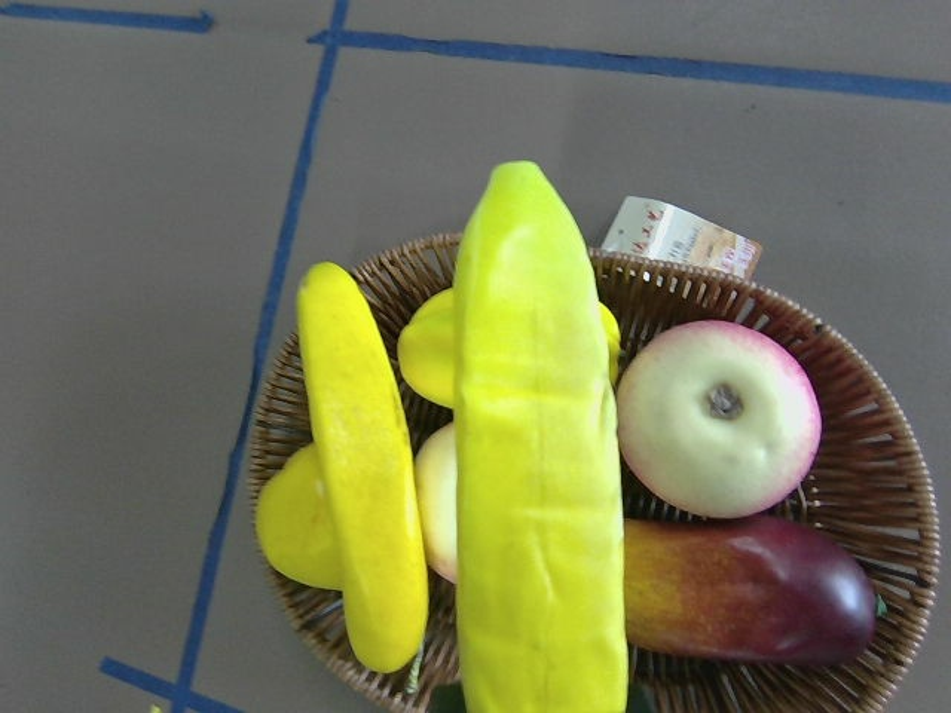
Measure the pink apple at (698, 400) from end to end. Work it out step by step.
Actual span ≈ 8.0 cm
Endpoints: (645, 347), (790, 492)
Span in the image = √((790 - 645)² + (492 - 347)²) = 205 px
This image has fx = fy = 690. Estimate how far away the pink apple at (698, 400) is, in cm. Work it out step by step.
Depth = focal length · actual span / span in the image = 690 · 8.0 / 205 = 26.9 cm
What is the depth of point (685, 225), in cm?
34.7
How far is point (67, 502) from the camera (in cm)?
43.6
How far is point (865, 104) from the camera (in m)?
0.338
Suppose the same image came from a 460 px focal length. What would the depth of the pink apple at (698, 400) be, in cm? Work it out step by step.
Depth = focal length · actual span / span in the image = 460 · 8.0 / 205 = 18.0 cm
